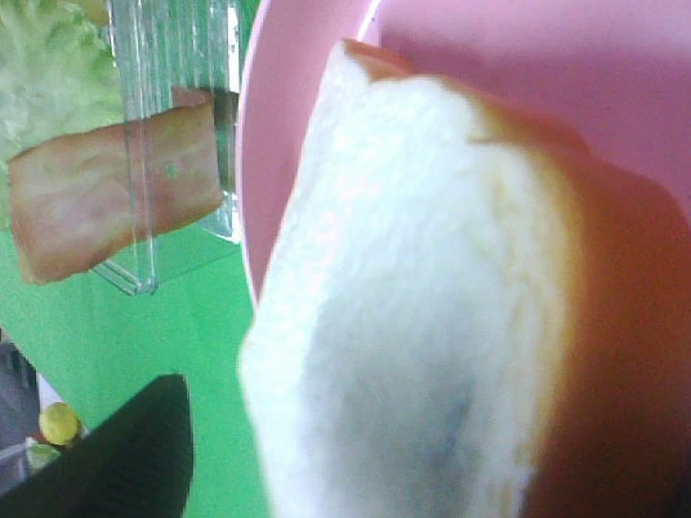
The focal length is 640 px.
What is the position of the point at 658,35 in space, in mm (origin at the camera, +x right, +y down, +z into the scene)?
(66, -47, 135)

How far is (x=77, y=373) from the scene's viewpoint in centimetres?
47.8

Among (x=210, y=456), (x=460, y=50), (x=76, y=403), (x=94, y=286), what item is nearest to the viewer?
(x=460, y=50)

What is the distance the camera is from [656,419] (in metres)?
0.073

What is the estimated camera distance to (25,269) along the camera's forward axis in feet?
0.628

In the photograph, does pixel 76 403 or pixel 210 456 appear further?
pixel 76 403

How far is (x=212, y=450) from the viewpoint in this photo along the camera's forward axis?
34.7 centimetres

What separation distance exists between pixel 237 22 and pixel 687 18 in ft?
0.520

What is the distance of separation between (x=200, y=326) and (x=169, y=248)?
94 millimetres

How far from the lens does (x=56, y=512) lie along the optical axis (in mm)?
76

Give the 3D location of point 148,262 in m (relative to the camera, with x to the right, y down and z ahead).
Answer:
(-0.072, 0.001, 0.237)

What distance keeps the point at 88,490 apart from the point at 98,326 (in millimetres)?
371

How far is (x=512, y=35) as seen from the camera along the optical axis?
0.159 meters

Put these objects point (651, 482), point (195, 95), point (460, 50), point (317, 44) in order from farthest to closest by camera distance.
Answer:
1. point (195, 95)
2. point (317, 44)
3. point (460, 50)
4. point (651, 482)

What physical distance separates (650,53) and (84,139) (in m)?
0.160

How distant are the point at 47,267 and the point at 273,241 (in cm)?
6.8

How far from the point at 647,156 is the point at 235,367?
0.219 m

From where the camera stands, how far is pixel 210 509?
36.5 centimetres

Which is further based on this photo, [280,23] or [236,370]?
[236,370]

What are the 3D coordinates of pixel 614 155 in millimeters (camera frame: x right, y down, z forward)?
(62, -24, 148)

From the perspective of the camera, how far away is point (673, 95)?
0.136 m

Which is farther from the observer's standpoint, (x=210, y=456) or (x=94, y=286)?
(x=94, y=286)

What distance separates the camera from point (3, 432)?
12.814 ft
